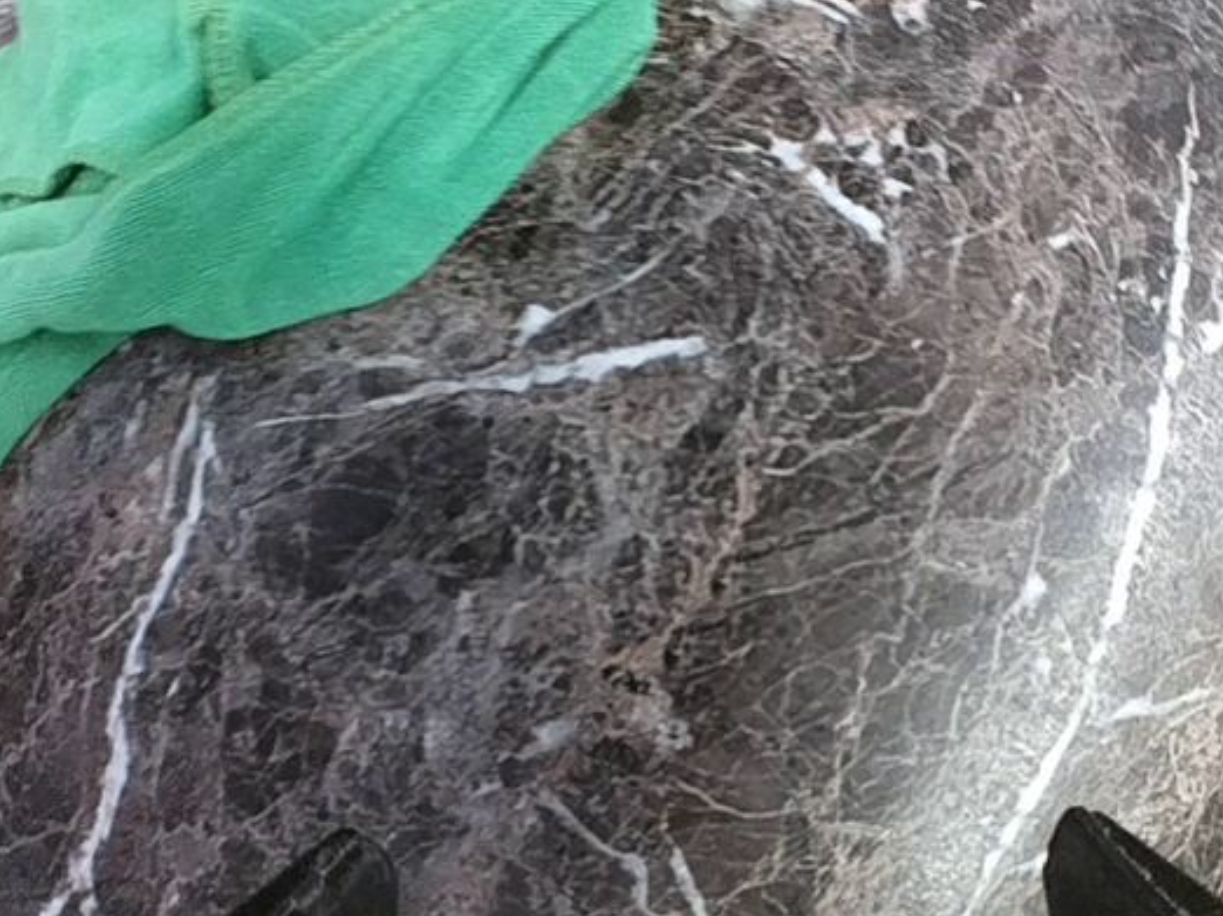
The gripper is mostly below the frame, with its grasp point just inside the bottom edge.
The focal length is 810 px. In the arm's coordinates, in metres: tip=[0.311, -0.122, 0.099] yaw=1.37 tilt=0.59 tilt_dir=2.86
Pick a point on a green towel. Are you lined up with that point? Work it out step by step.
Green towel: at (251, 108)
Spot straight below the gripper: (701, 750)
Offset right in the image ≈ -0.098 m
Offset up in the image ≈ 0.138 m
Image right, in the arm's axes = (cos(yaw), sin(yaw)) = (cos(1.37), sin(1.37)) = (0.199, 0.980)
Image up, in the arm's axes = (-sin(yaw), cos(yaw)) = (-0.980, 0.199)
Move = offset right * image right + offset up * image up = -0.098 * (0.199, 0.980) + 0.138 * (-0.980, 0.199) = (-0.155, -0.069) m
Target = tip + move = (0.311, -0.122) + (-0.155, -0.069) = (0.156, -0.191) m
Length of the move = sqrt((-0.155)^2 + (-0.069)^2) = 0.170 m
Lined up (within 0.02 m)? 0.170 >= 0.02, so no
